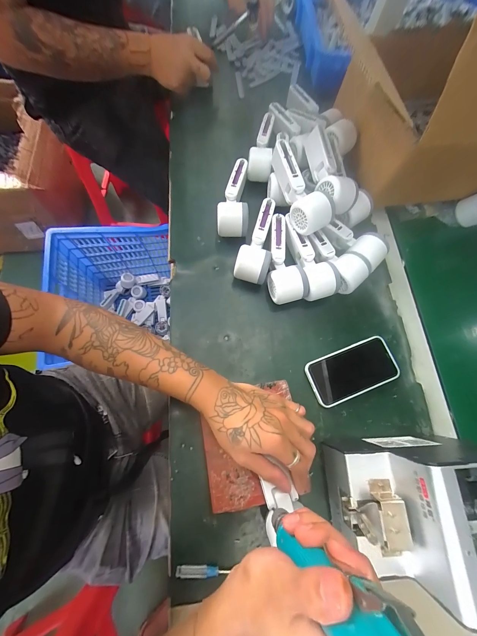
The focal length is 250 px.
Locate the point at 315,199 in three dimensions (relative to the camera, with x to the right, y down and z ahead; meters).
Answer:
(0.125, -0.192, 0.400)

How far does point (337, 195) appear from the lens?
40.7 cm

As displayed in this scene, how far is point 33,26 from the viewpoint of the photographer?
43.9 cm

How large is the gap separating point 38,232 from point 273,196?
1.158 metres

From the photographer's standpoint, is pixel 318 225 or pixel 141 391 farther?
pixel 141 391

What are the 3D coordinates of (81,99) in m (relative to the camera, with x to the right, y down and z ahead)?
(-0.356, -0.496, 0.559)

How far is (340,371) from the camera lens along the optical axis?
15.76 inches

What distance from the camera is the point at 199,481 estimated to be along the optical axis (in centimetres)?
35.0

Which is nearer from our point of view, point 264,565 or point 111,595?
point 264,565

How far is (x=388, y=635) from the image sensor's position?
125 mm

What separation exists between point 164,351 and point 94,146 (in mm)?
711

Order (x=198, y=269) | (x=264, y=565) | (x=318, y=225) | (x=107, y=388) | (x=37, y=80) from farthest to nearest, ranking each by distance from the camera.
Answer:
(x=37, y=80)
(x=107, y=388)
(x=198, y=269)
(x=318, y=225)
(x=264, y=565)

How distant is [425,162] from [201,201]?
0.392 m

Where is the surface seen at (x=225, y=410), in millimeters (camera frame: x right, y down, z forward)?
(-15, 110, 294)

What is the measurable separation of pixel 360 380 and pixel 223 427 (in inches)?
9.58

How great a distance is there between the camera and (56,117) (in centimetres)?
65.1

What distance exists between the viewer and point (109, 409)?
0.494m

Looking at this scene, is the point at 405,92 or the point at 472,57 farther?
the point at 405,92

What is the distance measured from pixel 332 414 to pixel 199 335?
0.823 ft

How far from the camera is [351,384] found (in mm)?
396

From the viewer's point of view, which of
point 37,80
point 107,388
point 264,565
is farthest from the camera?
point 37,80

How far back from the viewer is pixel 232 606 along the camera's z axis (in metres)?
0.201

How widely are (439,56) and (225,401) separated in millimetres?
853
